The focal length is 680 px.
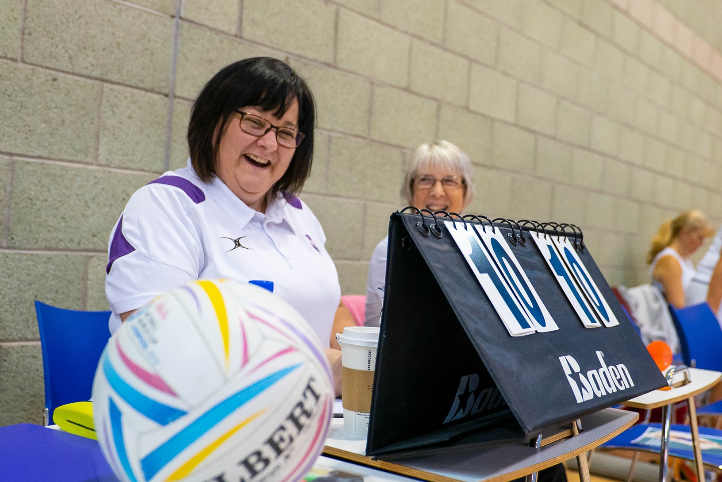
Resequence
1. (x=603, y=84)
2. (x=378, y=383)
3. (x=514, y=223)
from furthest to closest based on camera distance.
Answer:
(x=603, y=84) → (x=514, y=223) → (x=378, y=383)

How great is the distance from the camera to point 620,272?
15.6ft

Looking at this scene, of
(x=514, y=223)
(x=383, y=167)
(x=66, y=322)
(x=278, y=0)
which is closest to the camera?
(x=514, y=223)

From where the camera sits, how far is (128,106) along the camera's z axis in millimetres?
2030

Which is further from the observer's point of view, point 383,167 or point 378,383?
point 383,167

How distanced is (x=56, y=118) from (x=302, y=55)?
3.17ft

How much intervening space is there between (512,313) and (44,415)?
1246mm

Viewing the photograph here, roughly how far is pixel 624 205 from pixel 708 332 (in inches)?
90.3

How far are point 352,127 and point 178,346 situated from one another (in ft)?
7.23

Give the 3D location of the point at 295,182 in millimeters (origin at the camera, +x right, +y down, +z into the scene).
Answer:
(-156, -140, 1627)

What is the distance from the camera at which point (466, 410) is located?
1.09 m

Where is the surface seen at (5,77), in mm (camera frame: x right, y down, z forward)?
(-914, -420, 1756)

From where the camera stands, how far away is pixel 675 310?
257 centimetres

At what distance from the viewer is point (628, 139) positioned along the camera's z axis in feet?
15.9

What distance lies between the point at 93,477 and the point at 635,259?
481 centimetres

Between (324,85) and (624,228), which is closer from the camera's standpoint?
(324,85)

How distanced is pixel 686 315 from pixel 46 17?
242 cm

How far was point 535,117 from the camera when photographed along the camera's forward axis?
12.6 ft

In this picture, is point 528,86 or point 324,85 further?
point 528,86

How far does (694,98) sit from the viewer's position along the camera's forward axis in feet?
18.8

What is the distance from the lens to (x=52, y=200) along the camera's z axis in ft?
6.15

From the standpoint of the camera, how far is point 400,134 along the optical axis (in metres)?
2.97

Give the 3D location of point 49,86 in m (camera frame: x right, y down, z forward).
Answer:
(-0.84, -0.42, 1.84)
